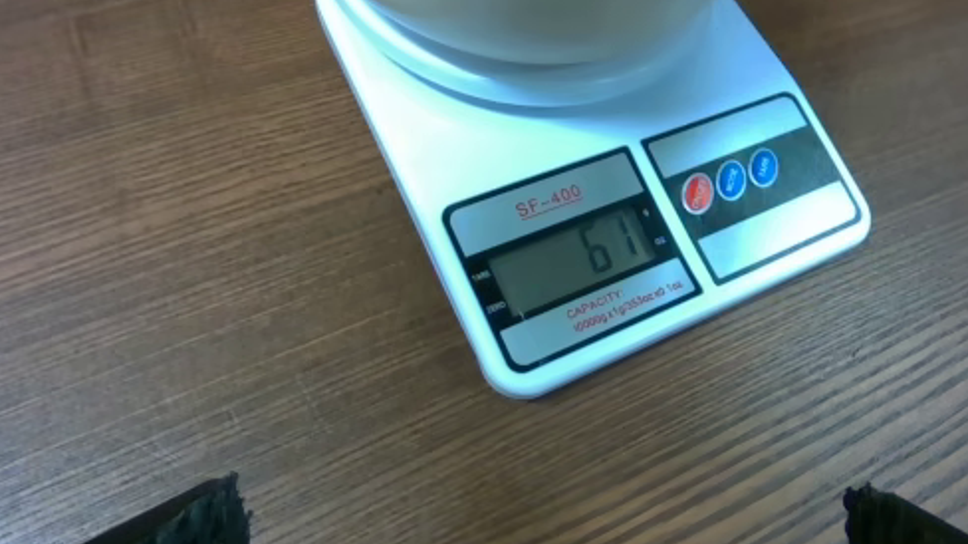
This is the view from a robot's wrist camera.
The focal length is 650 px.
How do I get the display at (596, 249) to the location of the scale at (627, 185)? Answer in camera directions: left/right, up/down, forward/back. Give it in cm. Right: 1.1 cm / up: 2.2 cm / forward: 0.9 cm
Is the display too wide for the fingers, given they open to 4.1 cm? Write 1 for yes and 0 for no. 0
